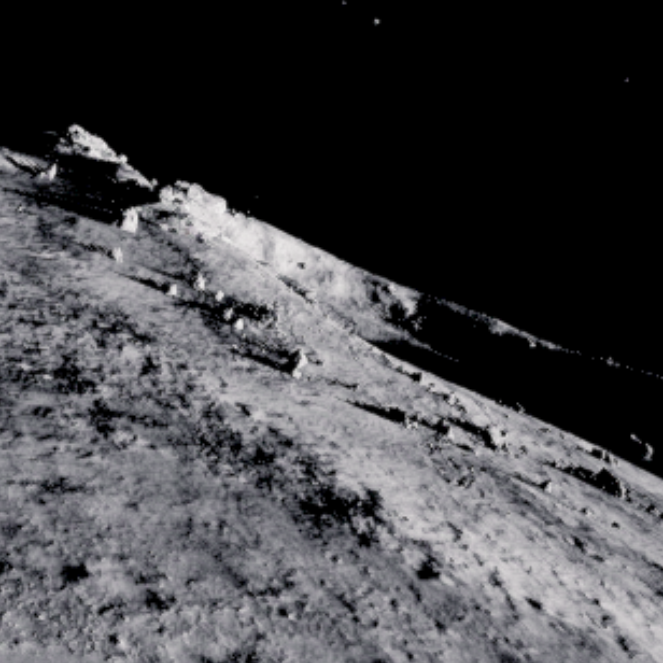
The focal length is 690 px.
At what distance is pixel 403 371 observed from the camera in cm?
7327

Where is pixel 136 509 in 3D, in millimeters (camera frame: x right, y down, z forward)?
(-3429, 3063, 11756)

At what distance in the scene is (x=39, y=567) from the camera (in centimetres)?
786

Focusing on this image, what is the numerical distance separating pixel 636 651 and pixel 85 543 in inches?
573

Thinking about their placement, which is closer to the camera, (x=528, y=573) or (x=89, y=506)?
(x=89, y=506)

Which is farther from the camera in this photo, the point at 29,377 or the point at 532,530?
the point at 532,530

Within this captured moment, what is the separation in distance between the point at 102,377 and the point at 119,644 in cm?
1784

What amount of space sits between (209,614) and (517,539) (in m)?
20.2

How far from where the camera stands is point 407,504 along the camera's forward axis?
24.5 m

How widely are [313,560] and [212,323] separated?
42318 mm

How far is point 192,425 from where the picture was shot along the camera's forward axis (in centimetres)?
2251

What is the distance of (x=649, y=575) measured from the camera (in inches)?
1252

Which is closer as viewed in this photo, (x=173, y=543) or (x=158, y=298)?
(x=173, y=543)

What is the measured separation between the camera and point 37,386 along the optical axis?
18768 millimetres

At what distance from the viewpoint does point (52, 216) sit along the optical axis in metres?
70.1

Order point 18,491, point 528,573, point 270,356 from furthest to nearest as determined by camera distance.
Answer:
1. point 270,356
2. point 528,573
3. point 18,491

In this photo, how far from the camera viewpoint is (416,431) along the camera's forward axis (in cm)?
4525

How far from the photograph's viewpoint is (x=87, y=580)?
812 cm

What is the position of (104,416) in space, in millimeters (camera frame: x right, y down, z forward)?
(-6354, 2365, 18460)

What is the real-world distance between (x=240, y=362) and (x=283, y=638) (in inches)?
1298

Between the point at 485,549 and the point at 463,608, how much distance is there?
797 cm

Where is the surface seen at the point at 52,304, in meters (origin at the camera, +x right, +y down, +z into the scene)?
(-14.65, -1.35, 33.96)

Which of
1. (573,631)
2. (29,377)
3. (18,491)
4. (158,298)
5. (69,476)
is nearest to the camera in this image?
(18,491)
